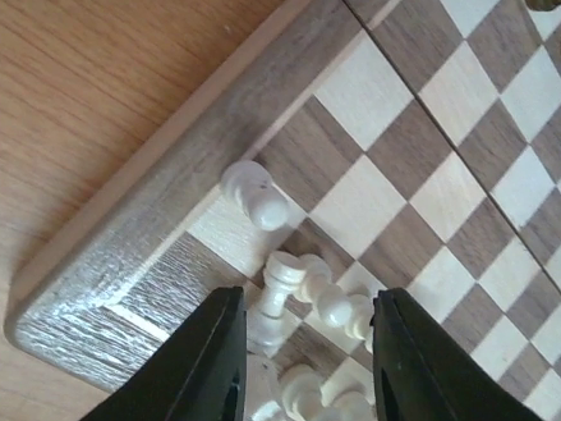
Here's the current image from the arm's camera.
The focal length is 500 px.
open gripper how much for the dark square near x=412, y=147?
2.7cm.

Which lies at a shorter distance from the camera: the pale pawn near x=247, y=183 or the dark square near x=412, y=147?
The pale pawn.

